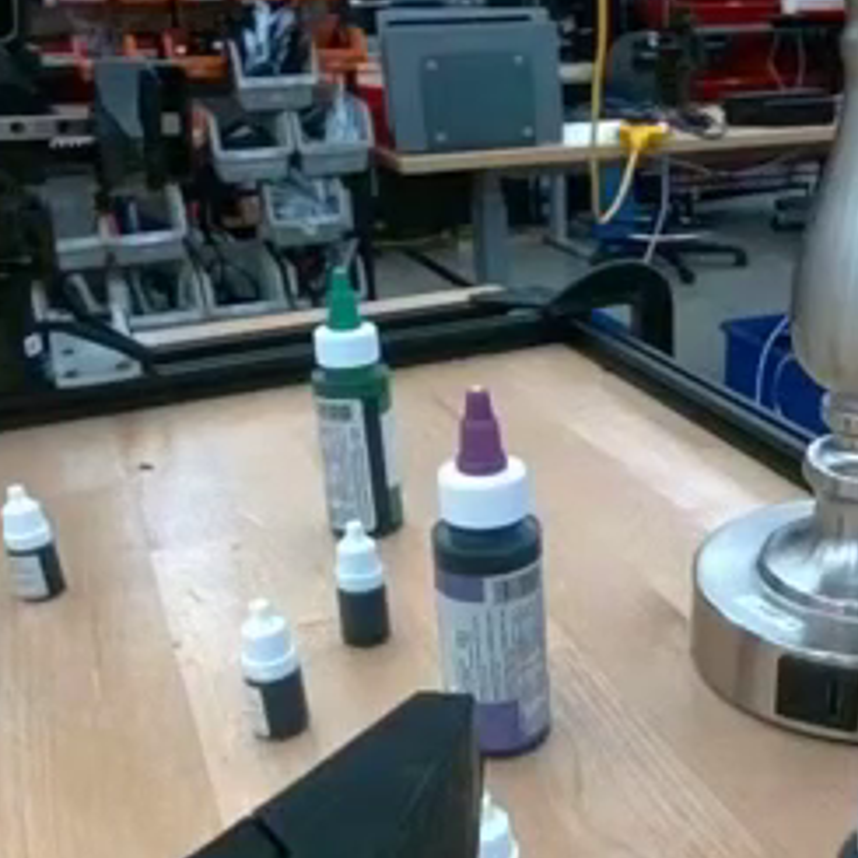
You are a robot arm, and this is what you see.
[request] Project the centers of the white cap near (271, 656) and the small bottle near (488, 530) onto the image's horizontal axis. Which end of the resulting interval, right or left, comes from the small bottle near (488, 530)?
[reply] right
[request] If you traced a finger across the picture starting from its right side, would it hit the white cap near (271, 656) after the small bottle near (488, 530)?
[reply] yes
